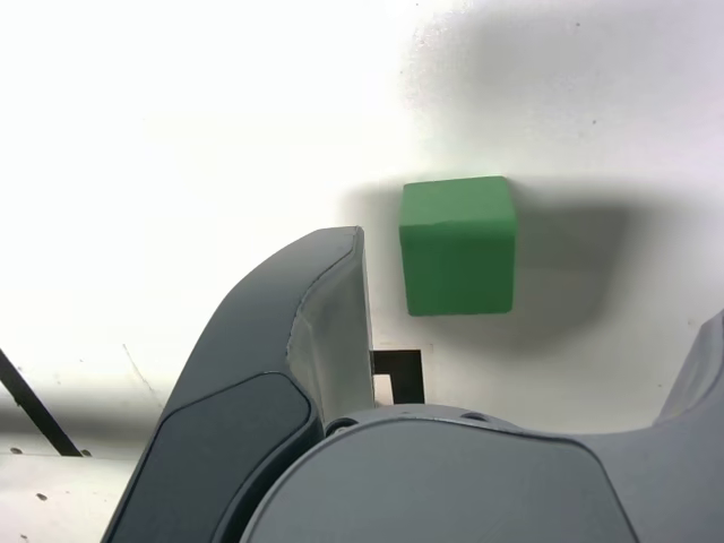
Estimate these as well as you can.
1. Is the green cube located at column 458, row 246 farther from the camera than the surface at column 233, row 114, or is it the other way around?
the surface at column 233, row 114
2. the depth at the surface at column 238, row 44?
16.5 centimetres
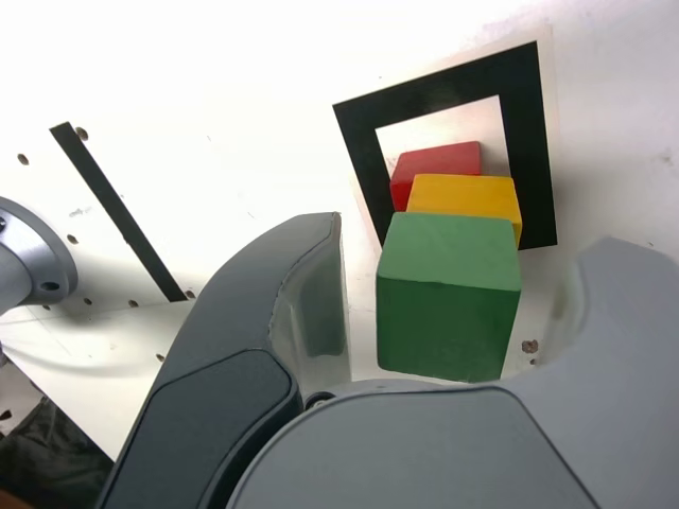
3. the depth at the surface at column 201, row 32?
21.1 centimetres
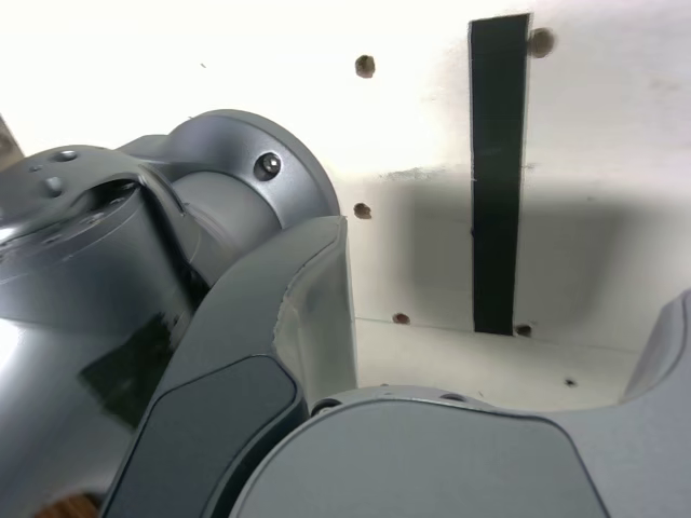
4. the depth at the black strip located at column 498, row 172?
17.6 centimetres
